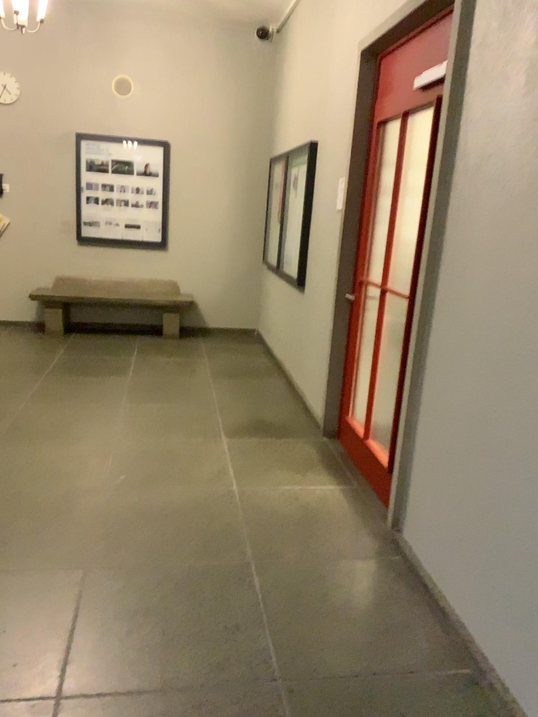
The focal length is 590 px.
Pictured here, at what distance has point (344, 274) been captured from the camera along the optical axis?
3.81 metres

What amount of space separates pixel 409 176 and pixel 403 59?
25.6 inches

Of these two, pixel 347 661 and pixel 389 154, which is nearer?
pixel 347 661

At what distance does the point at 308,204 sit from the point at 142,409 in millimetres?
2066

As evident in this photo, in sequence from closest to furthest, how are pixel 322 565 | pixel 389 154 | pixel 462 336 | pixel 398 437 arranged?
pixel 462 336
pixel 322 565
pixel 398 437
pixel 389 154

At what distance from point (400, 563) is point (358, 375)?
1.33m

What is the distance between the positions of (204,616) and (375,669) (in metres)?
0.63

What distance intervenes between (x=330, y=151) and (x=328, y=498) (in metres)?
2.46

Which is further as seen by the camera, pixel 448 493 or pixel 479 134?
pixel 448 493

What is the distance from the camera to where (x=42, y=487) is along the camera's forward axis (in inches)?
121

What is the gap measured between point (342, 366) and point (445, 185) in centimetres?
173

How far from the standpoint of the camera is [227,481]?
3299mm

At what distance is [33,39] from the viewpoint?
178 inches

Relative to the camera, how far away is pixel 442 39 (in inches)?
105

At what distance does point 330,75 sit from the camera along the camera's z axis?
14.0 feet

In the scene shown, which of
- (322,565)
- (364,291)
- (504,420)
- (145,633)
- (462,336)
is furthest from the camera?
(364,291)

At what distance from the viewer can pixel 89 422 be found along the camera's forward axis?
3.96m

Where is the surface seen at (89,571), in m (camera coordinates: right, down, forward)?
(-0.72, 0.89, 2.40)

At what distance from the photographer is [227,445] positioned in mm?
3803

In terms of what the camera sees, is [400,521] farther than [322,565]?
Yes

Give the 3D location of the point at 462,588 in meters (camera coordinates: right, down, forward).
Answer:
(0.71, 0.87, 2.18)

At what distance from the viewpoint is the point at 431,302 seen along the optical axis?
2500mm

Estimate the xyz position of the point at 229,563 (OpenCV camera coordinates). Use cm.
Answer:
(-16, 91, 254)
